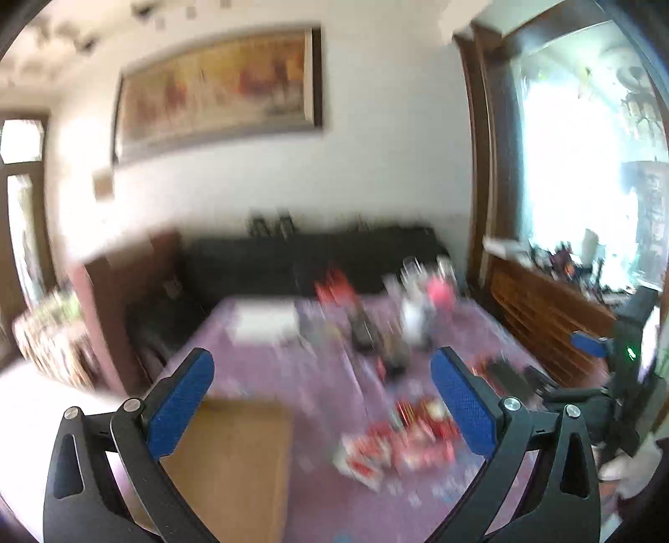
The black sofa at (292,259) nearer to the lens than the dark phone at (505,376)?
No
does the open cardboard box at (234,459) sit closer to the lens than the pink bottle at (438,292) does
Yes
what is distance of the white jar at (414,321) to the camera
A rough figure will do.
0.60m
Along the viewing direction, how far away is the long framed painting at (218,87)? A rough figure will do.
1.45m
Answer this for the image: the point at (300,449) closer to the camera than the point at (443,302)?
Yes
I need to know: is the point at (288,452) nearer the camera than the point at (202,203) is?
Yes
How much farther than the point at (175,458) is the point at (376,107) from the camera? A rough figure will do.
1.24m
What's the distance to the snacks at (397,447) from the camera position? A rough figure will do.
0.35m
